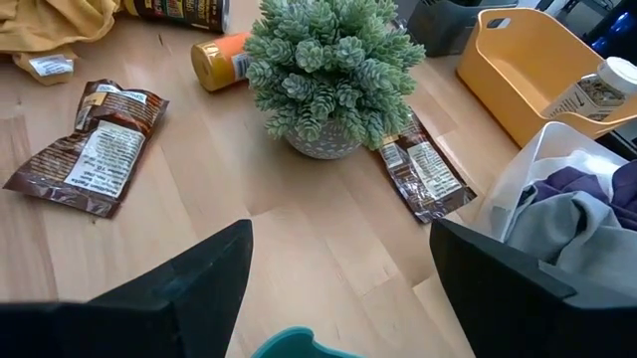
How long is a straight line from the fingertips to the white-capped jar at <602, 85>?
39.7 centimetres
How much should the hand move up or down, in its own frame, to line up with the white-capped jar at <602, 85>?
up: 2.9 centimetres
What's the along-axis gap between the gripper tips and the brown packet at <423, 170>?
22.9 centimetres
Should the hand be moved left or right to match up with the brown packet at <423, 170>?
right
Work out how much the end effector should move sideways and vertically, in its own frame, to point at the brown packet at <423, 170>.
right: 10.2 centimetres; down: 5.6 centimetres
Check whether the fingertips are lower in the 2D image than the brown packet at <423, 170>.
yes
